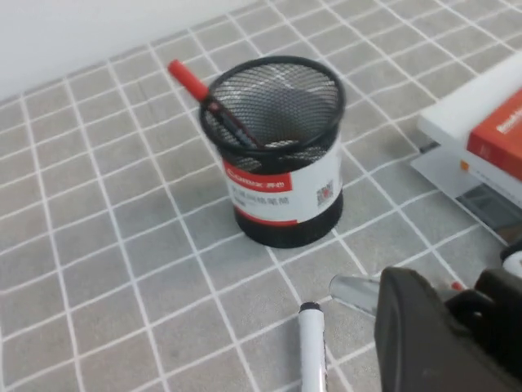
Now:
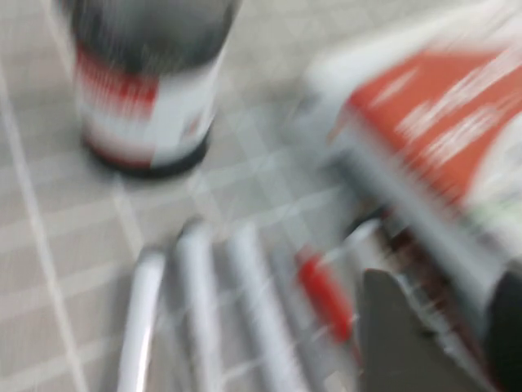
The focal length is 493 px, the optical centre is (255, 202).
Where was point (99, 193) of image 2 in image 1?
[257, 266]
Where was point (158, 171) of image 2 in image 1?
[302, 241]
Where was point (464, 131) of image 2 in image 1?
out of view
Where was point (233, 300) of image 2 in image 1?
hidden
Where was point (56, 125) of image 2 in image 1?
[212, 213]
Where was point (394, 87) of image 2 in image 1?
[514, 118]
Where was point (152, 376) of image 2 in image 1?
out of view
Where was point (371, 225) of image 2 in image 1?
out of view
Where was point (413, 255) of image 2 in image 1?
out of view
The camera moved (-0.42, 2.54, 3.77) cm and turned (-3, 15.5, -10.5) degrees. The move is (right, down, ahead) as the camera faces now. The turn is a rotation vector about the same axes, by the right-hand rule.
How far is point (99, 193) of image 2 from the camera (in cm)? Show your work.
Same point in image 1: (257, 266)
Lens distortion: small
With the camera's turn undone = (257, 266) rotated by (3, -15.5, 10.5) degrees = (112, 229)
Parallax in y = 229 - 193 = 36 px
Pixels from centre = 229 - 202 = 27 px
Depth = (focal length * move down - pixels from centre * move ahead) / parallax = (493 * 2.54 - 27 * 3.77) / 36 = (1252.22 - 101.79) / 36 = 1150.43 / 36 = 32.0 cm
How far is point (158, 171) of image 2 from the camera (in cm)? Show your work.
Same point in image 1: (302, 241)
Lens distortion: small
With the camera's turn undone = (302, 241) rotated by (3, -15.5, 10.5) degrees = (163, 211)
Parallax in y = 211 - 171 = 40 px
Pixels from centre = 211 - 202 = 9 px
Depth = (focal length * move down - pixels from centre * move ahead) / parallax = (493 * 2.54 - 9 * 3.77) / 40 = (1252.22 - 33.93) / 40 = 1218.29 / 40 = 30.5 cm
